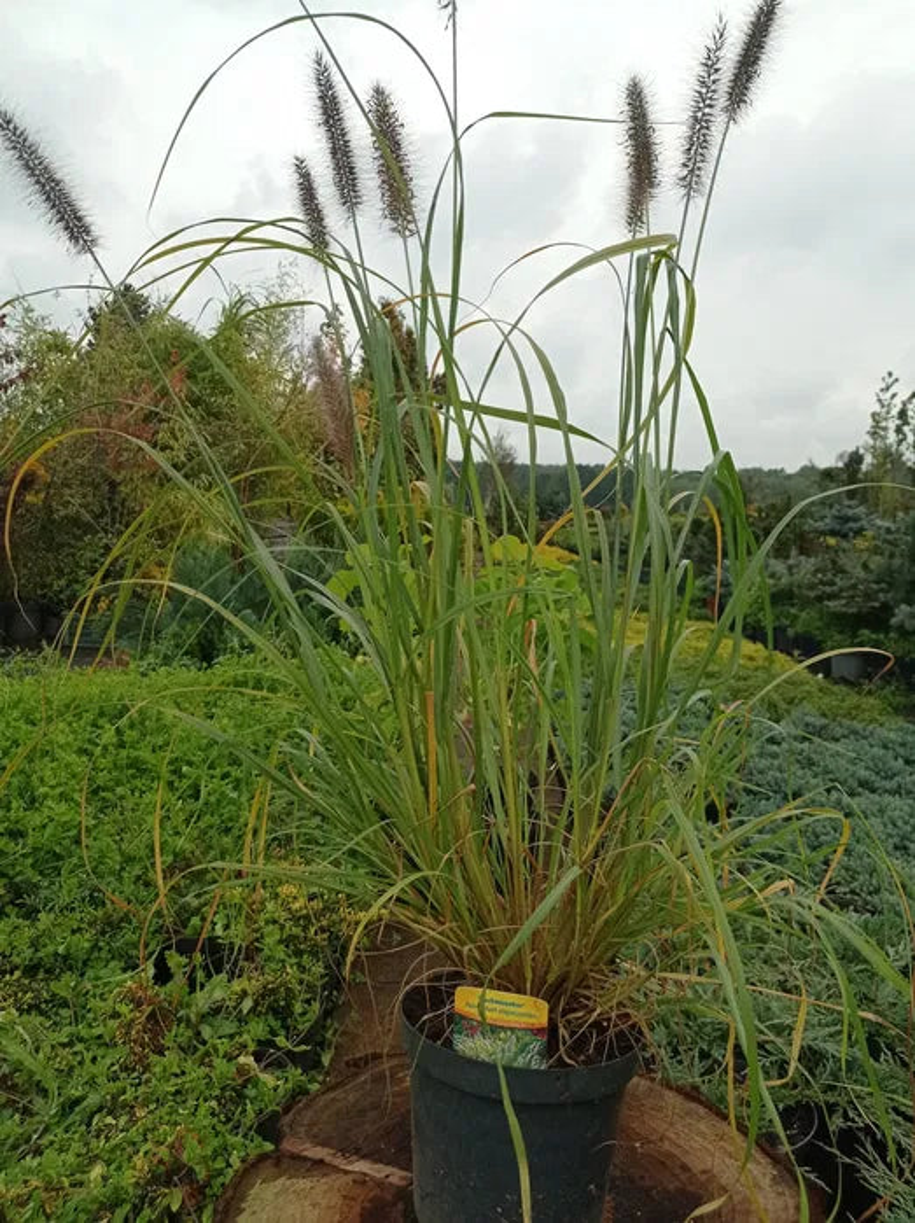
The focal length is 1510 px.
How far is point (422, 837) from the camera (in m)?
1.264
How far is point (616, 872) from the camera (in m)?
1.221
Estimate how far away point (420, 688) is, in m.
1.233
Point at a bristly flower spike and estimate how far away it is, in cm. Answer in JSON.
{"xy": [702, 114], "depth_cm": 123.4}
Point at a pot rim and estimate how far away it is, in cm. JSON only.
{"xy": [515, 1075], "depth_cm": 117.7}
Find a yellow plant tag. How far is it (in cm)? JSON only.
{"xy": [501, 1027], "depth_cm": 119.3}
